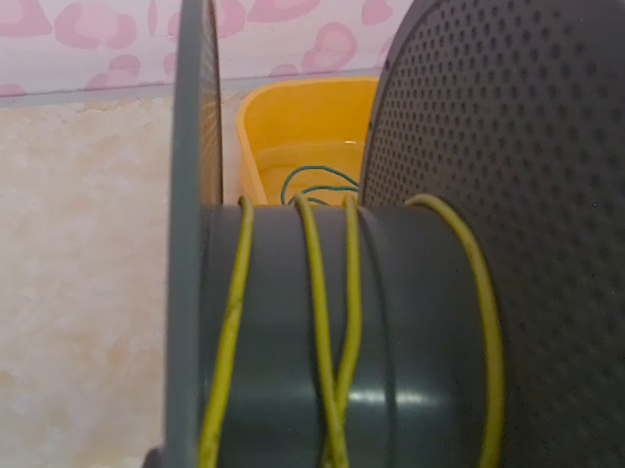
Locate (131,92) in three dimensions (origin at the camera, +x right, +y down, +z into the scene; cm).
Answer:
(-17.8, -13.0, 48.6)

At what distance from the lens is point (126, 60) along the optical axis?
48.1cm

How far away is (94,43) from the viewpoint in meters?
0.455

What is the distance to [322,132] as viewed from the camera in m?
0.477

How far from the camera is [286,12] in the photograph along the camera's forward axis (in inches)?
20.04

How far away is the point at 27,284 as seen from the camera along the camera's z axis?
0.348 metres

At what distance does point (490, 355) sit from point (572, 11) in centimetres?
6.3

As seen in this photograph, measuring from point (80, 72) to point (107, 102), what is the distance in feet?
0.158

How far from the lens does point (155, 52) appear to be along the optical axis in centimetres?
48.9

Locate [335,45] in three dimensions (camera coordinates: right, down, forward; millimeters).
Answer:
(20, -187, 564)

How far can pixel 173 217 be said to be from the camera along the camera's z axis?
0.069 m

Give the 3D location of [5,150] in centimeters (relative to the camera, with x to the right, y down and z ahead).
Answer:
(-26.4, -6.6, 40.4)

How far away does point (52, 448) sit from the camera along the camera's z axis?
0.991 feet

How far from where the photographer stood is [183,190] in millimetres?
69
